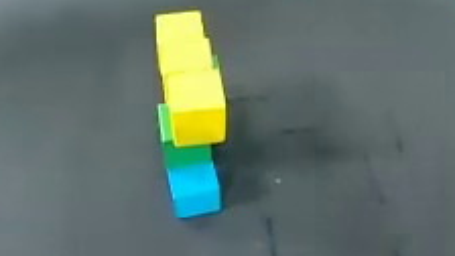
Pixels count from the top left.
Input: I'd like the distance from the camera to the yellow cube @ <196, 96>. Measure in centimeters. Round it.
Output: 23
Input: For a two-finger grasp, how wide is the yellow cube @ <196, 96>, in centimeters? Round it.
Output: 3
